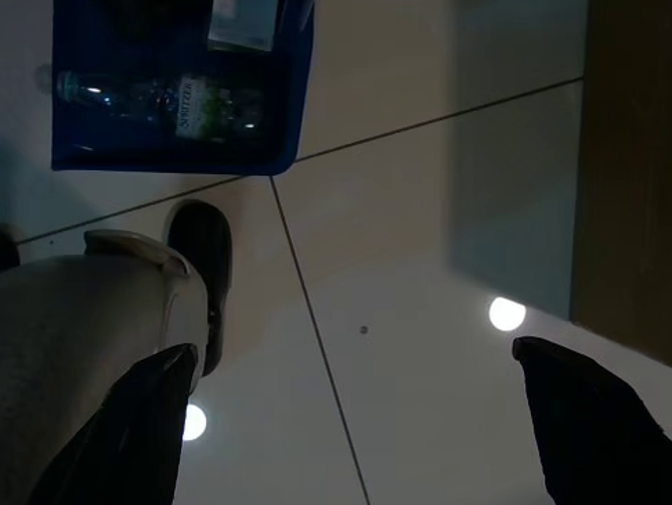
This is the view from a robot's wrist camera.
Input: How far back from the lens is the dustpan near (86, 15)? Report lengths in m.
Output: 0.520 m
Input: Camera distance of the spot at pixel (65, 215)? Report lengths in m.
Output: 0.564 m
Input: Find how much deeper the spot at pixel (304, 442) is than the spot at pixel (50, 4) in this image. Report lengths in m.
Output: 0.133 m
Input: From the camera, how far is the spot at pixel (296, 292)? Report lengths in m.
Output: 0.621 m
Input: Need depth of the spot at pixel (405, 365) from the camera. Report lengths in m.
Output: 0.653 m
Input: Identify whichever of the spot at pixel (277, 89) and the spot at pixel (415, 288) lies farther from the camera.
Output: the spot at pixel (415, 288)
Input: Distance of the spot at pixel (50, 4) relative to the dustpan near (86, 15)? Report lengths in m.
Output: 0.038 m
